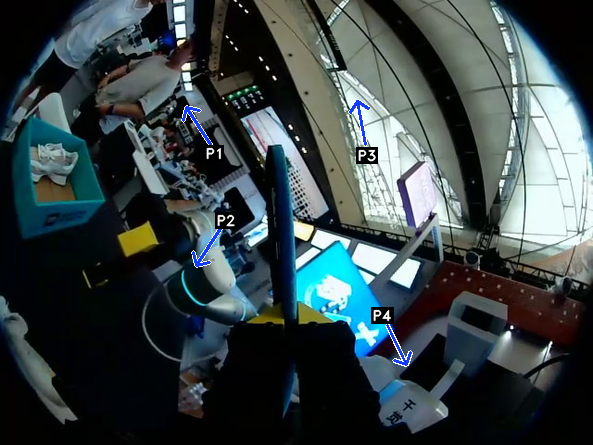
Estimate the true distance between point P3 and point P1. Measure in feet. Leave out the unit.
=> 20.5
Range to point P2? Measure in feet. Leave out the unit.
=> 1.2
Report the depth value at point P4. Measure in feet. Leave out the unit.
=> 4.6
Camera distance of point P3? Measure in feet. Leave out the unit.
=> 16.8
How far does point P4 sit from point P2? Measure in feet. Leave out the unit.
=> 7.1
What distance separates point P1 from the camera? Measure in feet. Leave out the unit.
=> 18.7
